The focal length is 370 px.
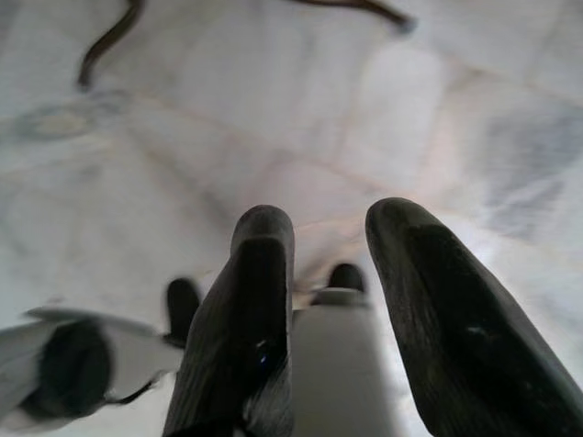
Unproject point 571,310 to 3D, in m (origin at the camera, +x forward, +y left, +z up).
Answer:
(0.563, -0.424, -0.140)

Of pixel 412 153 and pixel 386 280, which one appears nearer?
pixel 386 280

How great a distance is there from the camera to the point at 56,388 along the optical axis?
31.2 cm

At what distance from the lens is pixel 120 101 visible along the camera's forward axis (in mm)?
778

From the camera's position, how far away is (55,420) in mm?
317

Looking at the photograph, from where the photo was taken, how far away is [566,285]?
56.5 cm

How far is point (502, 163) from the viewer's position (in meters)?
0.583

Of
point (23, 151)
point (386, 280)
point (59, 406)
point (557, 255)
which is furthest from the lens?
point (23, 151)

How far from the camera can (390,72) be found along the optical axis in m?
0.626

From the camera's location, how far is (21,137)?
0.808 metres

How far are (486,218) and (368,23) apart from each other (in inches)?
15.11

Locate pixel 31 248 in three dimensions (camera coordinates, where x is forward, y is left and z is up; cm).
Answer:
(76.7, 53.6, -6.2)

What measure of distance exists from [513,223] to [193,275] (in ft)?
1.763

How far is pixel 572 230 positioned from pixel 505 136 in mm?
175

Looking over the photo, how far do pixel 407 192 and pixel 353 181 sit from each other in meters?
0.089

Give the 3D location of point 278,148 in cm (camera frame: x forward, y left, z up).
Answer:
(65.9, 2.3, 12.5)

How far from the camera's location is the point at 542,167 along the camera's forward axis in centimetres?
57.3

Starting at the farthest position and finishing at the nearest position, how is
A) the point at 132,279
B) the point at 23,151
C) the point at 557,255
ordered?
the point at 23,151
the point at 132,279
the point at 557,255

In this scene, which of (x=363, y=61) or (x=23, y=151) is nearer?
(x=363, y=61)

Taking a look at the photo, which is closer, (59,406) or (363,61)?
(59,406)

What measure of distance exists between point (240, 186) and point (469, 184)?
1.259ft

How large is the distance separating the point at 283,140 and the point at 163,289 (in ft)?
1.126

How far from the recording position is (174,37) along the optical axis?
2.616 feet
